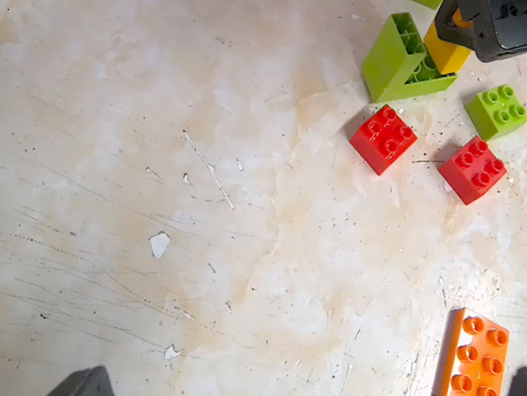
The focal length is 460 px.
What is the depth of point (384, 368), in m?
0.266
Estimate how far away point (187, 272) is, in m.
0.263
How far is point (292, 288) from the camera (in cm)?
27.3
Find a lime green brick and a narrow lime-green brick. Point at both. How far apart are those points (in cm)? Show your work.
Lime green brick: at (399, 68), depth ≈ 30.2 cm
Narrow lime-green brick: at (495, 108), depth ≈ 34.2 cm
Gap across the image ≈ 8.3 cm
Depth gap = 34.2 − 30.2 = 4.0 cm
Total distance = √(gap across the image² + depth gap²) = √(8.3² + 4.0²) = 9.2 cm
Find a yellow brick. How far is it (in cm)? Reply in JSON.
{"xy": [449, 54], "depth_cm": 31.6}
